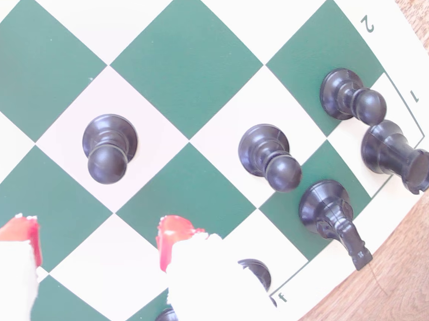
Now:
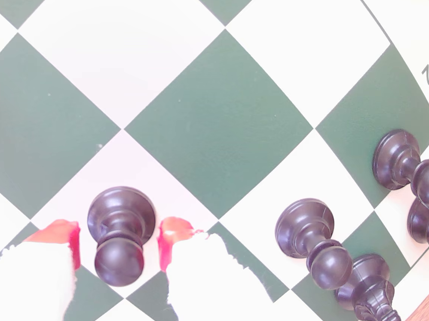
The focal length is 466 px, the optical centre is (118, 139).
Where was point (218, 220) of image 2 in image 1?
[188, 141]
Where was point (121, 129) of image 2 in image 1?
[107, 65]
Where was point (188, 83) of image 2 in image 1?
[159, 29]
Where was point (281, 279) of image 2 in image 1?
[248, 197]
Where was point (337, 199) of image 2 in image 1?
[291, 126]
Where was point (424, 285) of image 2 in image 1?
[388, 218]
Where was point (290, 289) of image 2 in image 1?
[257, 208]
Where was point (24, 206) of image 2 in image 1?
[30, 131]
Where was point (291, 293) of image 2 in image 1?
[258, 212]
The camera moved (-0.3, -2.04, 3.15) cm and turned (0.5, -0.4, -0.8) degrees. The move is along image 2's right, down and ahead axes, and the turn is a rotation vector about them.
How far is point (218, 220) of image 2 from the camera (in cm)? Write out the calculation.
Match in image 1: (188, 141)
Lens distortion: small
With the camera's turn undone = (188, 141) rotated by (-0.5, 0.4, 0.8) degrees = (191, 146)
Disparity in y = 146 - 220 = -74 px
Pixels from centre = 146 - 139 = 7 px
Depth = (focal length * move down - pixels from centre * move ahead) / disparity = (466 * (-2.04) - 7 * 3.15) / (-74) = (-950.64 - 22.05) / (-74) = -972.69 / (-74) = 13.1 cm
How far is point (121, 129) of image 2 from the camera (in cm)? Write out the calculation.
Match in image 1: (107, 65)
Lens distortion: small
With the camera's turn undone = (107, 65) rotated by (-0.5, 0.4, 0.8) degrees = (111, 69)
Disparity in y = 69 - 129 = -60 px
Pixels from centre = 69 - 139 = -70 px
Depth = (focal length * move down - pixels from centre * move ahead) / disparity = (466 * (-2.04) - (-70) * 3.15) / (-60) = (-950.64 - (-220.5)) / (-60) = -730.14 / (-60) = 12.2 cm
